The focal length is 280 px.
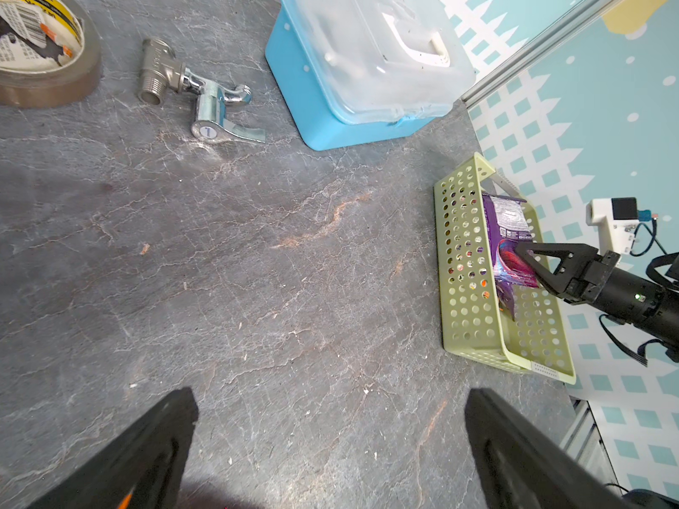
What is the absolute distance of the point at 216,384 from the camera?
0.218 m

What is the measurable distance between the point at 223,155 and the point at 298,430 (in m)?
0.248

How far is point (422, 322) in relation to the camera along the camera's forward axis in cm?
39.3

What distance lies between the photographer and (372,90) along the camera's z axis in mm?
279

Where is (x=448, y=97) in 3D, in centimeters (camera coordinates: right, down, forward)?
(15.3, -20.9, 40.6)

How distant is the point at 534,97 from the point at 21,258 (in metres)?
0.920

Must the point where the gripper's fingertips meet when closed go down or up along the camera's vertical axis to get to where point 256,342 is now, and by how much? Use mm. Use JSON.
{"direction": "down", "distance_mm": 23}

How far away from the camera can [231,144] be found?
28.3 cm

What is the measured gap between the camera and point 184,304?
21.9 centimetres

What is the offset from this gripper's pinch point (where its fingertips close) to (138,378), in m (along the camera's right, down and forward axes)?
(-0.133, 0.031, 0.093)

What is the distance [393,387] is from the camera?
327mm

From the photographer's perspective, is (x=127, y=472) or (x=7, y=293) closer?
(x=127, y=472)

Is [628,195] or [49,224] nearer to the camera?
[49,224]

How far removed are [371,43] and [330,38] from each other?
44 millimetres

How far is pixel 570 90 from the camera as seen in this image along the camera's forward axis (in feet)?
2.115

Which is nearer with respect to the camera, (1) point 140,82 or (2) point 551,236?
(1) point 140,82

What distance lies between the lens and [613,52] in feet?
1.937

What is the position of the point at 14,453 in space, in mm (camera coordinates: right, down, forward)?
(-177, 101, 149)

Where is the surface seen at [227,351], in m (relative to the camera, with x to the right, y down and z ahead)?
(-0.092, 0.074, 0.229)

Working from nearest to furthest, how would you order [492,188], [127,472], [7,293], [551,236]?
1. [127,472]
2. [7,293]
3. [492,188]
4. [551,236]

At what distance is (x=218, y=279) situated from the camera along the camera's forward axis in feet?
0.786

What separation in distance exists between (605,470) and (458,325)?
530 millimetres

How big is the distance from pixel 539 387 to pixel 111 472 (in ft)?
2.153

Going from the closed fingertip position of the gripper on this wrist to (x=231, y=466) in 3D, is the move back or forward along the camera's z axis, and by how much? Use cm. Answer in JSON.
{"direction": "forward", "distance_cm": 11.4}

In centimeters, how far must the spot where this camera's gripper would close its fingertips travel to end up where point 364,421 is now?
22.6

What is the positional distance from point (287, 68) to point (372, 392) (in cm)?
35.0

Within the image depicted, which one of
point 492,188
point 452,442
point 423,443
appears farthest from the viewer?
point 492,188
